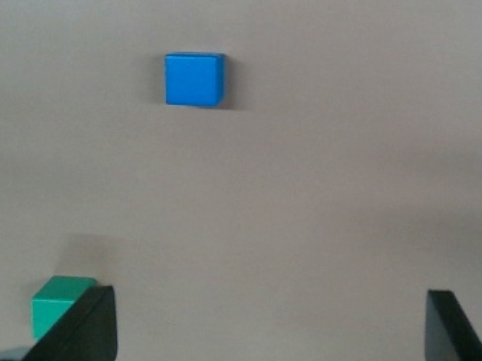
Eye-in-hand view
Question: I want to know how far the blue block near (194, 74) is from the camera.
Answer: 0.505 meters

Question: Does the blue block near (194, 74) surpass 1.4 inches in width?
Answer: yes

